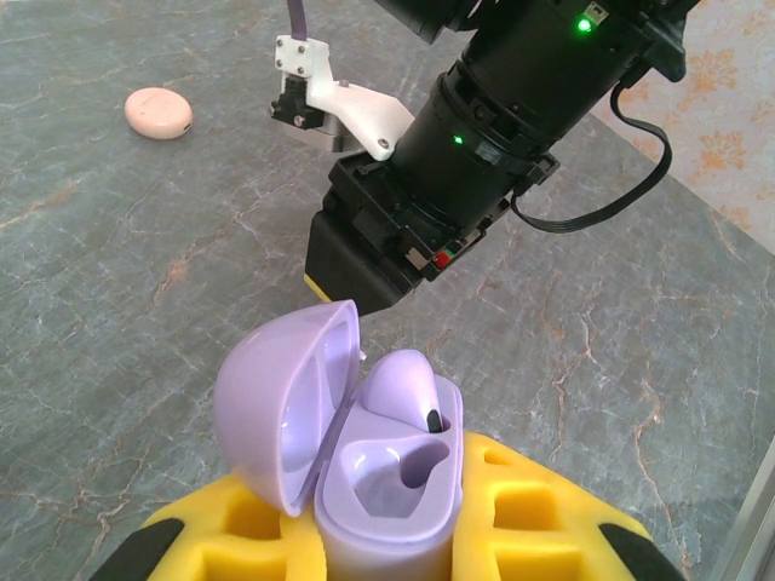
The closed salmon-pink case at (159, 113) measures 4.9cm across.
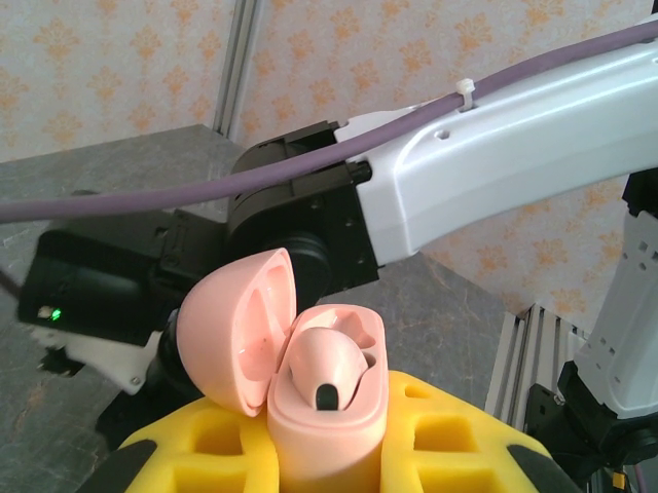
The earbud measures 1.3cm across.
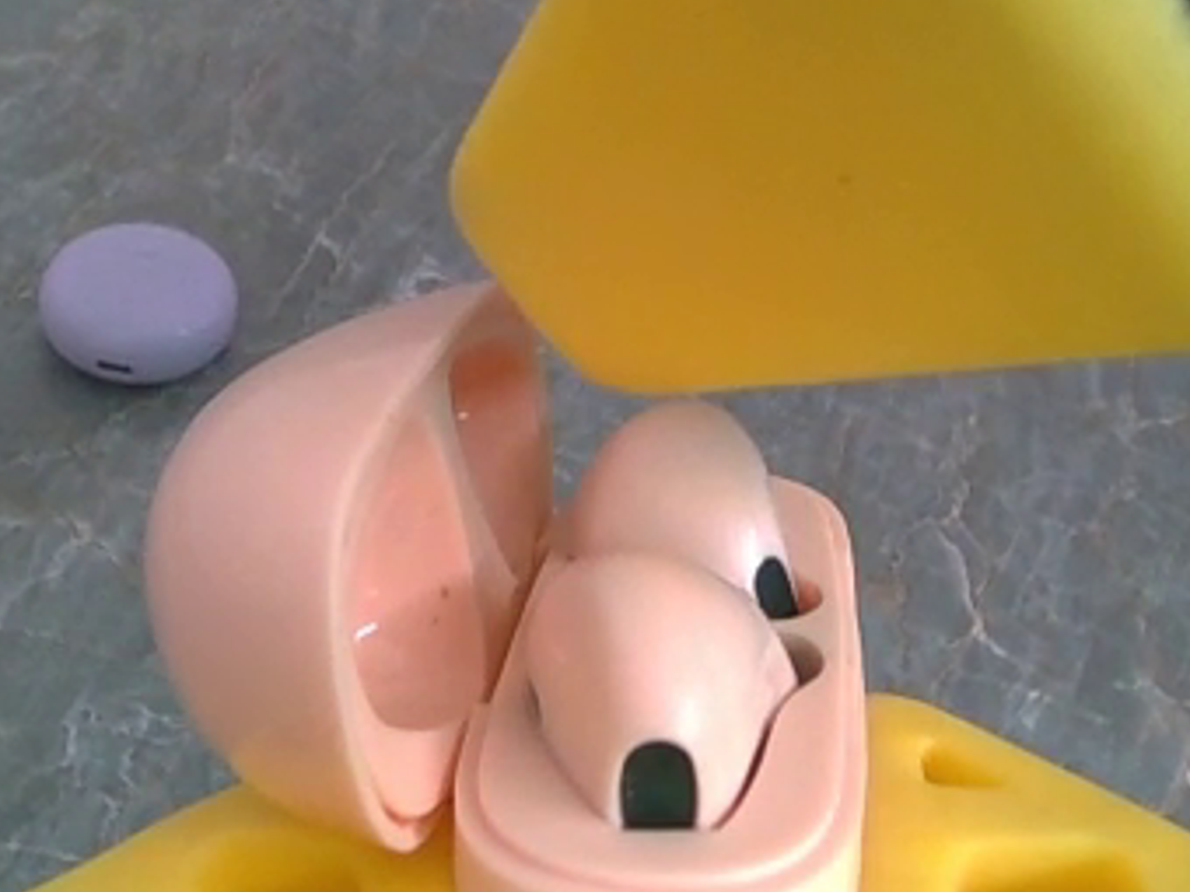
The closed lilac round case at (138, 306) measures 4.9cm across.
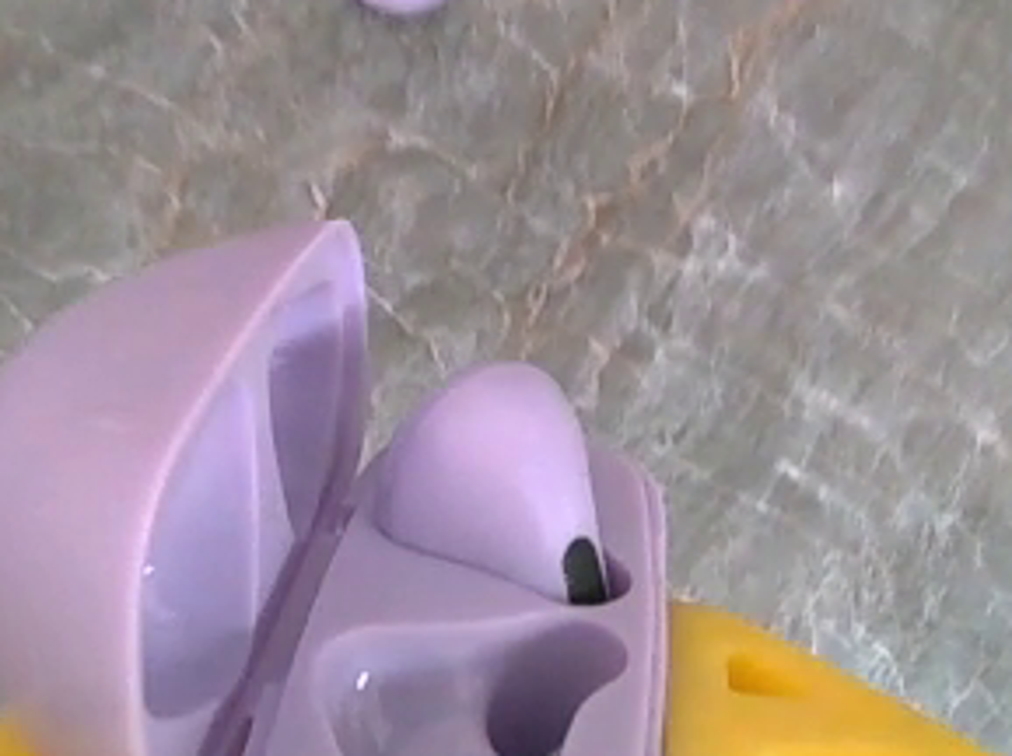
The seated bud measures 1.2cm across.
